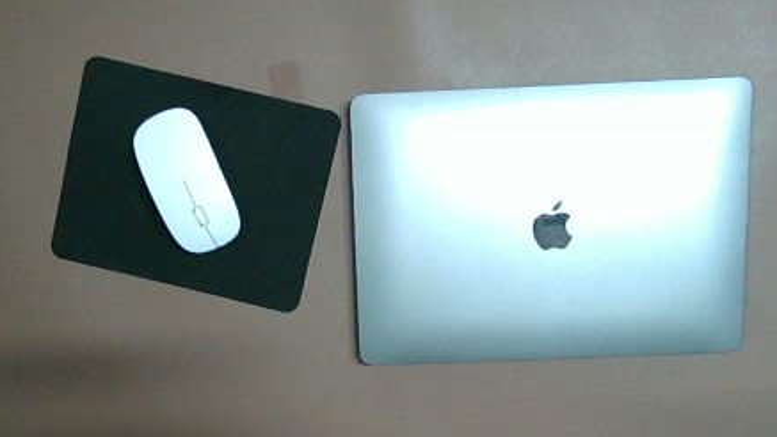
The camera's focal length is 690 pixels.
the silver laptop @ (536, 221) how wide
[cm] 20.6
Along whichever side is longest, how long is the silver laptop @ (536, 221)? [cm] 29.8
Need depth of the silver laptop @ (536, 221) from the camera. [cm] 52.9
